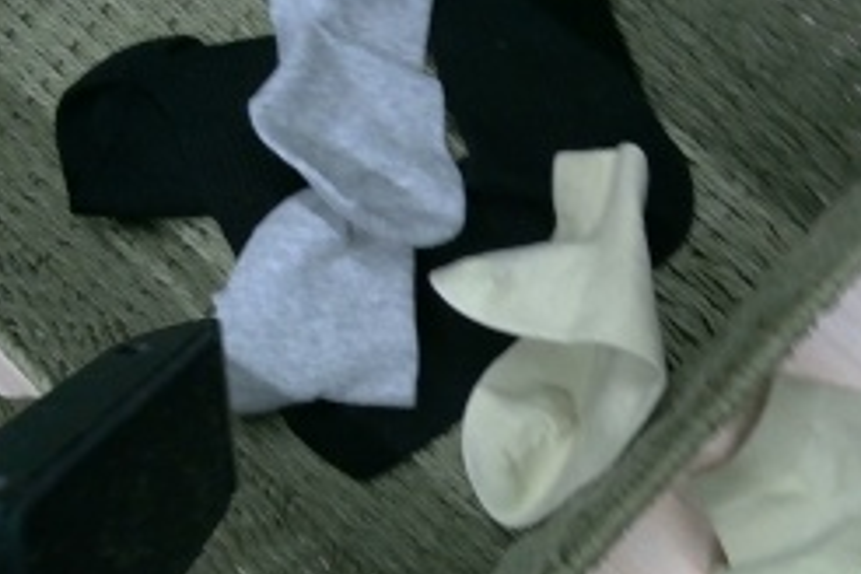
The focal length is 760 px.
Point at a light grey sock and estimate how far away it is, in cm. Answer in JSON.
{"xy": [348, 106], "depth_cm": 28.3}
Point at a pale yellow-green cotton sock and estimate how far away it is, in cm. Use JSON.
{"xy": [827, 502], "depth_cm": 27.1}
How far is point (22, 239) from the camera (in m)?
0.323
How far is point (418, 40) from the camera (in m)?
0.302
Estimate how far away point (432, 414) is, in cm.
29.4
